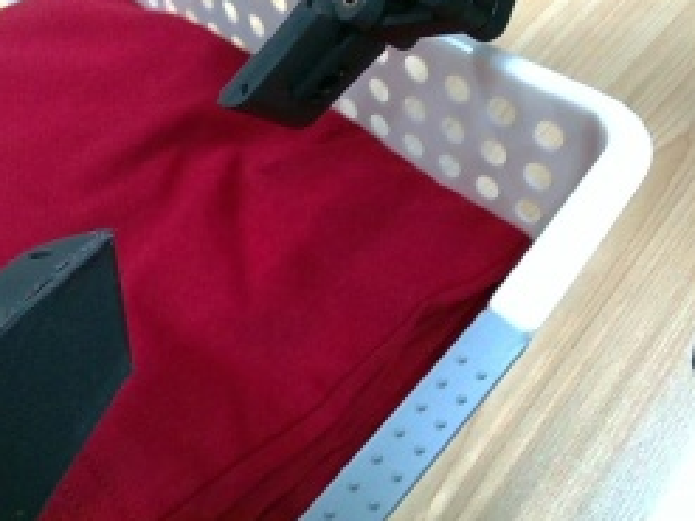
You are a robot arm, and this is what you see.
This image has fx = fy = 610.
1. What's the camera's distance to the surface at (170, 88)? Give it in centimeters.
22.4cm.
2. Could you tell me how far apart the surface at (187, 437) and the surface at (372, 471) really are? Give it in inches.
3.1in.
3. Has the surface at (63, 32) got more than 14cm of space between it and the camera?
Yes.
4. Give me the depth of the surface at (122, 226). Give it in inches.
7.8in.
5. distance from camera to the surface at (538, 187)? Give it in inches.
6.8in.
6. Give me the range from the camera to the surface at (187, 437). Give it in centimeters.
16.3cm.
